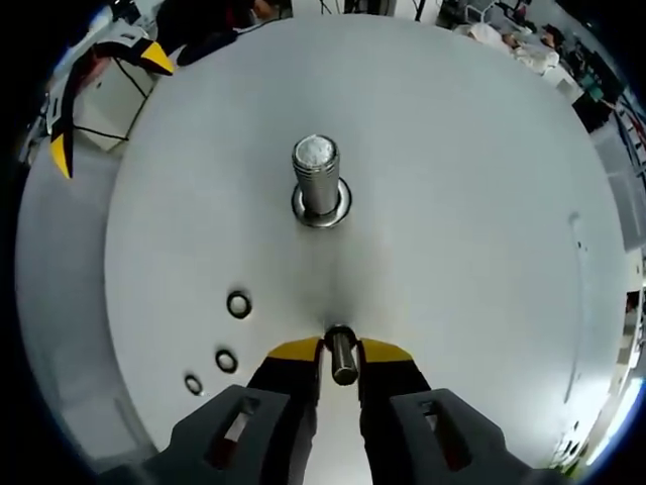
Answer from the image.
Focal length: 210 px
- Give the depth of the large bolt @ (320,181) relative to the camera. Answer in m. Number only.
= 0.087
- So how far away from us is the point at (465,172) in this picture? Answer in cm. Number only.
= 15.1
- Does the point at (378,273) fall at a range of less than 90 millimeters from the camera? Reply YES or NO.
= NO.
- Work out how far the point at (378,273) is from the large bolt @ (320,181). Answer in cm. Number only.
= 7.6
